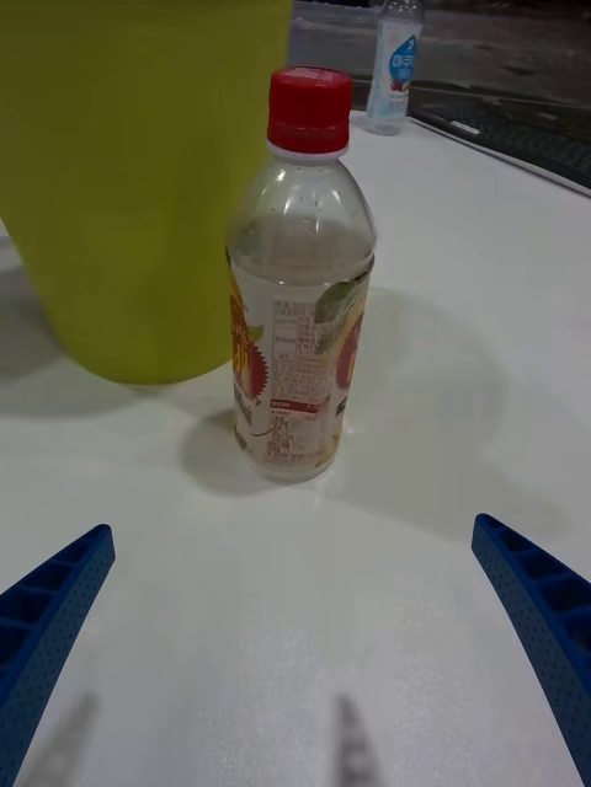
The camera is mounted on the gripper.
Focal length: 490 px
**Does the bottle fit in 1.3 in of space side to side? Reply YES or NO.**
NO

**How far into the scene is the blue label, counting from the camera? Measure in inches.**
27.7 in from the camera.

**How long does the bottle measure from end to end? Measure in inches.**
About 8.0 in, I think.

**Tell me which of the bottle and the green bin is more distant from the lens.**
The more distant is the green bin.

